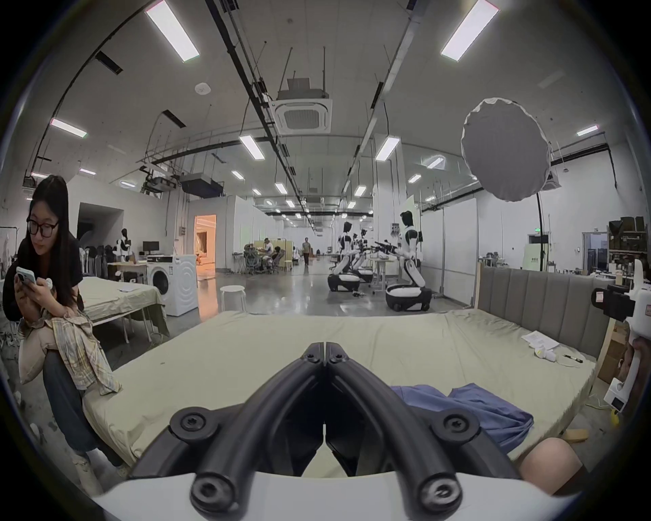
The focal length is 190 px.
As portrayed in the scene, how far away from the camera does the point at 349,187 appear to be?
8.721 m

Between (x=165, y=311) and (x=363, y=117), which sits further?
(x=363, y=117)

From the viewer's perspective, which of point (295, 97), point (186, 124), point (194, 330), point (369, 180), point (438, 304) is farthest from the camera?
point (369, 180)

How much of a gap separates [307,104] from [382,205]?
468.3 cm

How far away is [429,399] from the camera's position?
1.366 feet

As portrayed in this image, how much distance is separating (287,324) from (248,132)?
22.362 feet

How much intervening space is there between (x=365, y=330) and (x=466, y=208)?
116.15 inches

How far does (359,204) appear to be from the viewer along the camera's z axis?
8760 mm

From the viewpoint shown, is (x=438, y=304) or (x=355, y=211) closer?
(x=438, y=304)

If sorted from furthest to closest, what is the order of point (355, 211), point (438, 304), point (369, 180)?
1. point (355, 211)
2. point (369, 180)
3. point (438, 304)

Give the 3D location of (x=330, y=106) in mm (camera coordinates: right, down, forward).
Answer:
(84, -2549, 2500)

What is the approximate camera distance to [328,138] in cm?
647.5

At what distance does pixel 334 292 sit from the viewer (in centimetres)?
426.6

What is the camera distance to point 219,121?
463.3 cm

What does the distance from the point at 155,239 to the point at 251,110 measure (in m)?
5.802

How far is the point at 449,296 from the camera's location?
3.176 metres

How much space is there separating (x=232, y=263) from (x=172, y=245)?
8.891ft

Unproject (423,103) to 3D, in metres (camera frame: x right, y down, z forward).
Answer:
(2.859, -4.629, 3.887)

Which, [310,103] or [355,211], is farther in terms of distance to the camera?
[355,211]

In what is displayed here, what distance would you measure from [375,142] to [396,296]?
603.1 cm

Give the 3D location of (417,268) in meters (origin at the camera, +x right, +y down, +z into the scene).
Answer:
(1.470, 0.114, 2.857)

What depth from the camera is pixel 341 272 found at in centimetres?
458.6

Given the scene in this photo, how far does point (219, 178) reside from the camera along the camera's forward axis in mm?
7681
